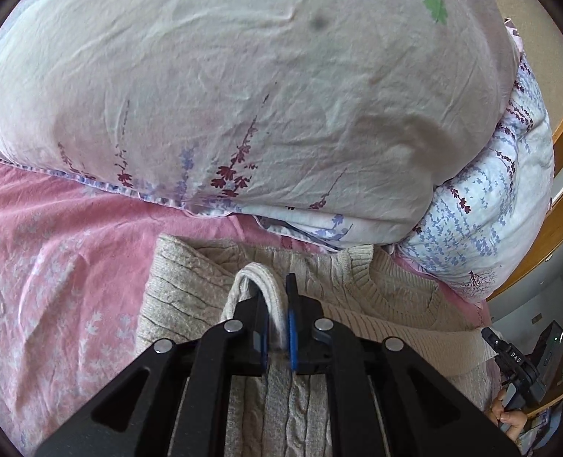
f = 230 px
> I want to know how far pixel column 456, row 135 is from the camera.
1. 0.055 meters 2. 0.025 meters 3. 0.260 meters 4. 0.120 meters
4
> Quick one: depth of pixel column 259, row 412?
1. 0.061 meters 2. 0.135 meters 3. 0.091 meters 4. 0.041 meters
3
> Give the depth of the pillows @ column 241, row 94 relative to the camera.
1. 0.081 meters 2. 0.039 meters
1
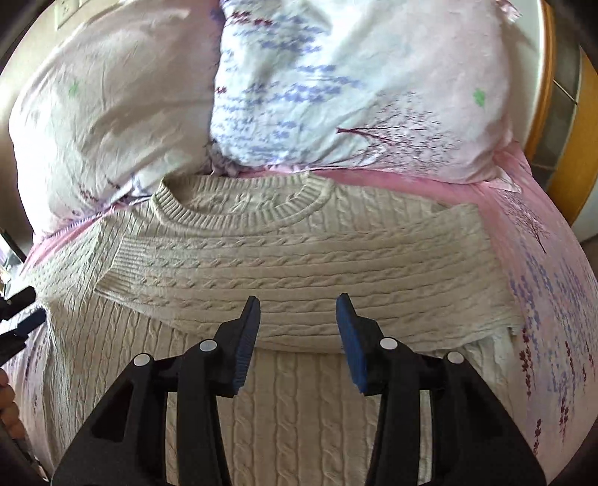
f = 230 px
> I want to know how far pixel column 170, row 266 is from the camera.
1. 0.197 meters 2. 0.654 meters 3. 0.359 meters 4. 1.191 meters
1
> Quick one: depth of pixel column 434, row 243?
1. 0.396 meters 2. 0.182 meters
2
> Give the depth of pixel column 350, row 433 relative to the camera.
1. 0.047 meters 2. 0.032 meters 3. 0.069 meters 4. 0.101 meters
4
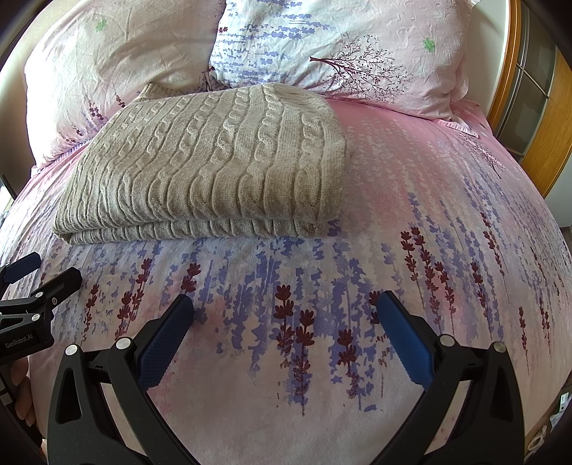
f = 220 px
> I want to know how far pixel column 389, row 146 is from the camera.
1. 0.444 meters 2. 0.930 meters 3. 0.212 meters
3
> Quick one: depth of pixel column 327, row 150?
1. 0.111 meters 2. 0.196 meters
1
> Give the depth of pixel column 133, row 212 relative to the camera.
1. 0.108 meters 2. 0.073 meters 3. 0.034 meters 4. 0.050 meters
1
